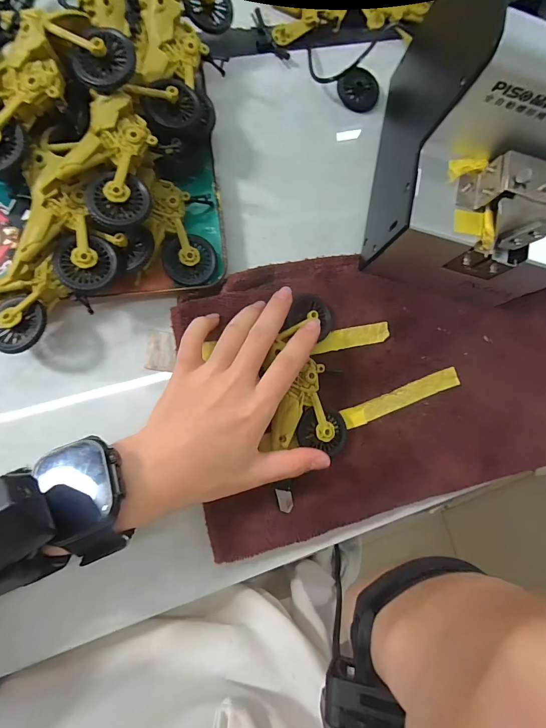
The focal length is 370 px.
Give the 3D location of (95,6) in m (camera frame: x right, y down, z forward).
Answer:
(-0.123, -0.248, 0.257)

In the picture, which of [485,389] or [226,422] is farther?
[485,389]

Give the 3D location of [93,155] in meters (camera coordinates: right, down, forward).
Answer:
(-0.109, -0.127, 0.226)

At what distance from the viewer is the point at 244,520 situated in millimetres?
259

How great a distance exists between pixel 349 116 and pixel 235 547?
0.358 meters

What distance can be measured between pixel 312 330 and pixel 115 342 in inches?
5.62

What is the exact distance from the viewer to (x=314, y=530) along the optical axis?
269mm

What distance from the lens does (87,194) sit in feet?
0.754

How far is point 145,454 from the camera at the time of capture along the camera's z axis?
0.214 m

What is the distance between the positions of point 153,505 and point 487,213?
0.270 meters

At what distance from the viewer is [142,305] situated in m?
0.275

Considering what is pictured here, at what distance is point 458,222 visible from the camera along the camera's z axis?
23.7cm

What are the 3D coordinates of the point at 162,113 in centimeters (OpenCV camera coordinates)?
(-7.6, -17.2, 25.5)

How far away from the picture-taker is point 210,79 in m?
0.300

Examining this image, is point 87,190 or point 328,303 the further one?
point 328,303

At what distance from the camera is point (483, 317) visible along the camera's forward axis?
30.8cm

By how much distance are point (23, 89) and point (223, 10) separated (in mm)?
167

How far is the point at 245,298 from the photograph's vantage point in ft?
0.891

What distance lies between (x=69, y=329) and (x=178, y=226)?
0.107 m

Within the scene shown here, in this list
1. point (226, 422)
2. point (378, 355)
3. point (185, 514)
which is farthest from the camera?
point (378, 355)

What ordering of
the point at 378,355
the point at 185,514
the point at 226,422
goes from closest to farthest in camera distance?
the point at 226,422
the point at 185,514
the point at 378,355

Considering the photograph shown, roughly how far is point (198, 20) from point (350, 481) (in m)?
0.365
